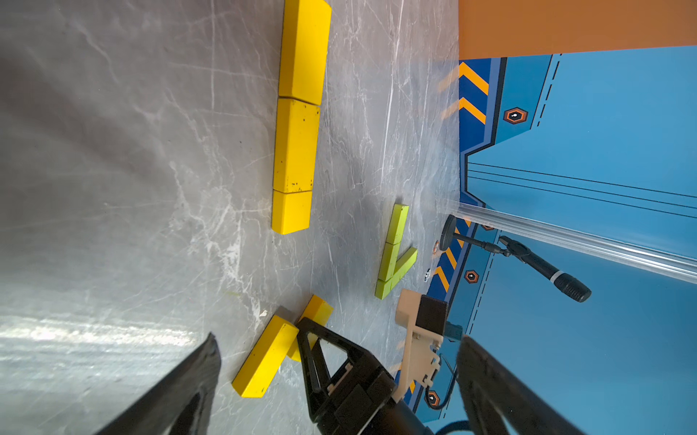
> Is the small yellow block seen at column 291, row 204 positioned less than 8 in from the arm's fingertips?
a) No b) Yes
b
